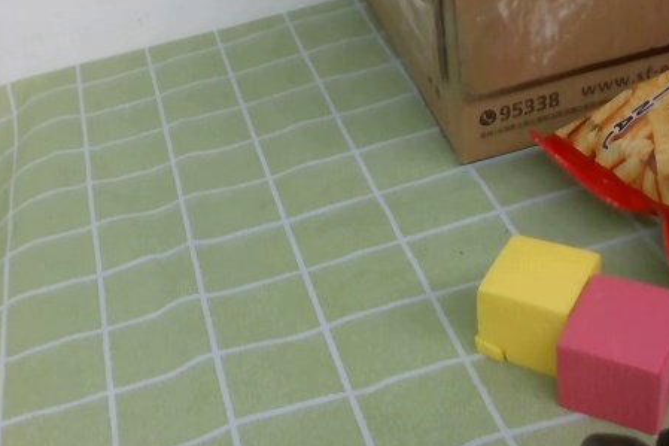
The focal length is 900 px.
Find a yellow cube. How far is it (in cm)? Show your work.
Position in the image: (531, 288)
Opposite edges: (505, 358), (554, 244)
Size in the image = sqrt((554 - 505)**2 + (358 - 244)**2) = 124 px
Actual size ~ 4.8 cm
Depth = focal length * actual size / size in the image = 900 * 4.8 / 124 = 34.8 cm
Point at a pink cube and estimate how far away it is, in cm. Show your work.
Position in the image: (620, 349)
Opposite edges: (601, 418), (641, 284)
Size in the image = sqrt((641 - 601)**2 + (418 - 284)**2) = 140 px
Actual size ~ 5.0 cm
Depth = focal length * actual size / size in the image = 900 * 5.0 / 140 = 32.1 cm
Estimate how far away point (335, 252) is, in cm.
42.4
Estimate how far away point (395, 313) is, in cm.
38.6
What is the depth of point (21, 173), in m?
0.534
